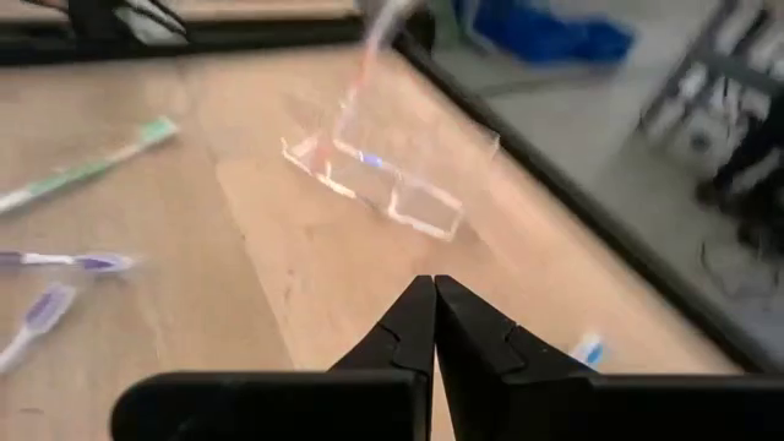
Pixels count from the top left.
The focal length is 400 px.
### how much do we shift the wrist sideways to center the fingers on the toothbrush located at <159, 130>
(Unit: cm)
left by 23.2

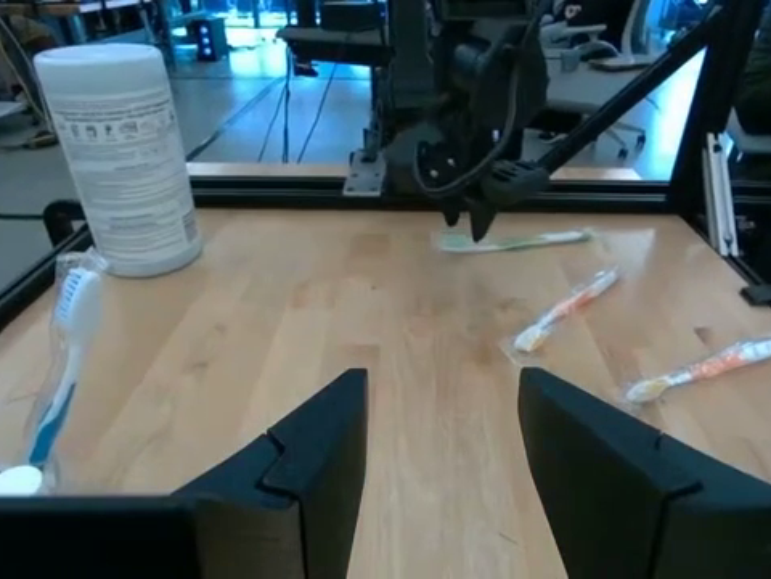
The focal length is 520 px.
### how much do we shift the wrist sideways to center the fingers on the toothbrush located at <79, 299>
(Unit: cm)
left by 14.1

